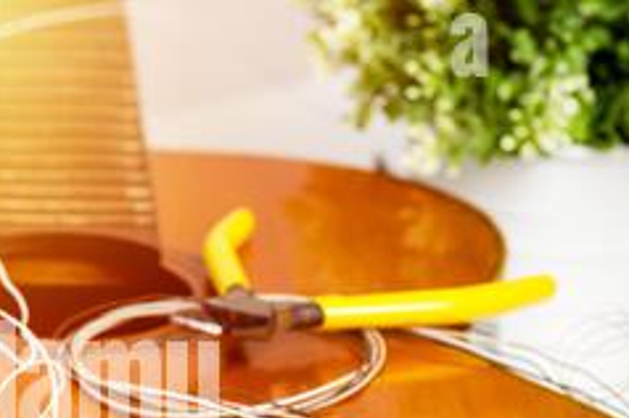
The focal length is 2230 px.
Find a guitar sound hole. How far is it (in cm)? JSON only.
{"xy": [64, 279], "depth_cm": 72.7}
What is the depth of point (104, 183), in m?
0.76
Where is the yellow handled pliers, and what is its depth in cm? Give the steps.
Pixel: (344, 305)
Edges: (212, 281), (551, 294)
Size in the image = √((551 - 212)² + (294 - 281)²) = 339 px
True size ≈ 10.1 cm
Depth = focal length · true size / size in the image = 2230 · 10.1 / 339 = 66.4 cm
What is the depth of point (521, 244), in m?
0.90
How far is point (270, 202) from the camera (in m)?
0.79
